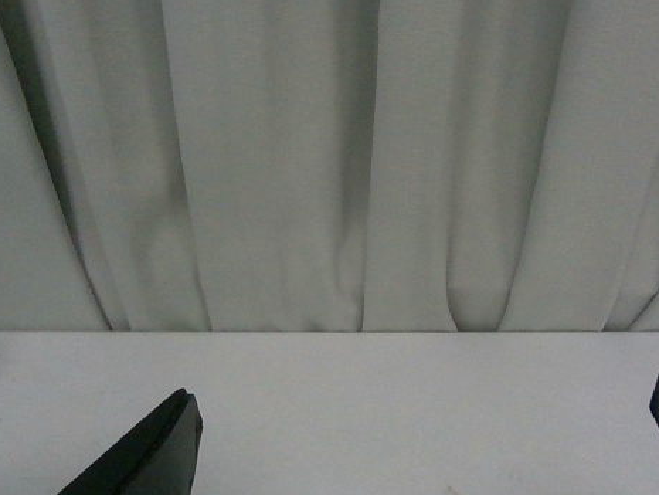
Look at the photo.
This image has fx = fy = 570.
Prompt: How far from the spot at column 277, row 246 is the spot at column 155, row 292 (mm)? No need to be exact.
Response: 135

Prompt: How far from the spot at column 448, row 380 is the spot at column 183, row 229 (mm)? No need to be exact.
Response: 257

Prompt: How far from the spot at column 483, row 31 is the spot at column 194, row 114 (mm)? No need to be exact.
Response: 204

Prompt: So how far away from us is the spot at column 155, row 292 in this picture (mm)? No need to be exact.
Response: 523

Prompt: How far does the spot at column 277, row 246 lie from the point of view of this shot (mm)? No need to be exact.
Response: 468

Prompt: Depth estimate for the spot at column 448, row 380, please. I need it in mm. No need to be exact.
Response: 467

Prompt: I'd like to know how much farther the spot at column 183, row 229 is than the spot at column 335, row 457 from where the camera is. I need it in mm. No need to be exact.
Response: 81

